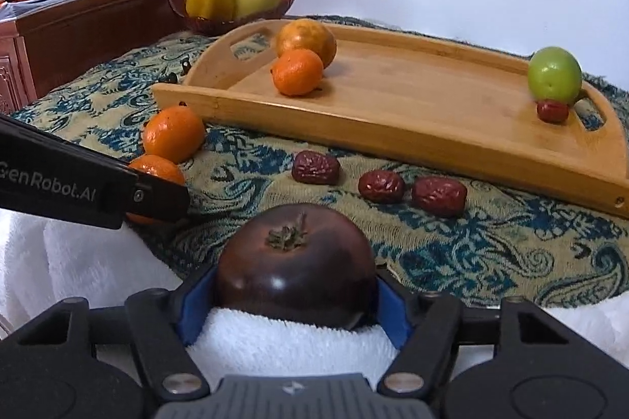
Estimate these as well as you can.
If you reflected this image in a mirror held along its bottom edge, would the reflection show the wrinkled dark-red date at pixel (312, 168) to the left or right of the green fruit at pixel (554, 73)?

left

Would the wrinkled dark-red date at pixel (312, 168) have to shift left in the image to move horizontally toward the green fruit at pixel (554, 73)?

no

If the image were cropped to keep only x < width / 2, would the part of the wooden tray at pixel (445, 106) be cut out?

yes

